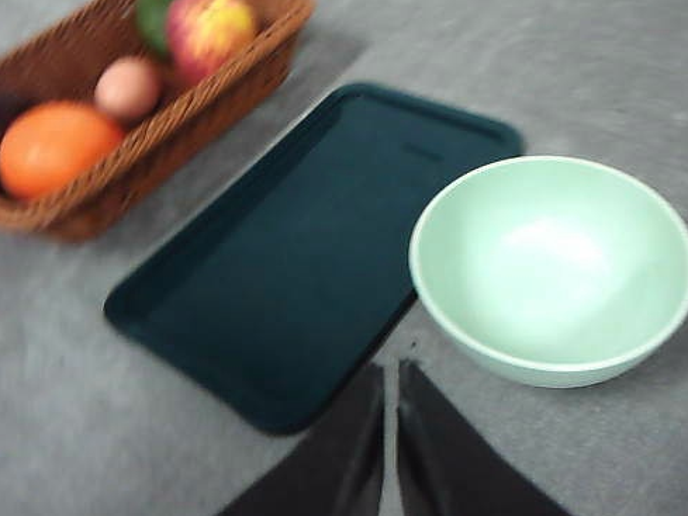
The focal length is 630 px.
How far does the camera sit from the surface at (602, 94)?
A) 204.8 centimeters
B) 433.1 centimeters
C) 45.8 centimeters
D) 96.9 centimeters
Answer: C
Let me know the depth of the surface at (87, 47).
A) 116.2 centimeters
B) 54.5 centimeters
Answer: B
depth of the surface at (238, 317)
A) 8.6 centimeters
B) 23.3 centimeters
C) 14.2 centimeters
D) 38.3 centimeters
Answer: D
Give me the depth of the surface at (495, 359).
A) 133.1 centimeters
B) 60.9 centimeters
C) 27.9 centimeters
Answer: C
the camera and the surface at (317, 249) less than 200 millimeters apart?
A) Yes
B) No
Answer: B
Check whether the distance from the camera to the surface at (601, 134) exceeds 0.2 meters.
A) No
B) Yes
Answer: B
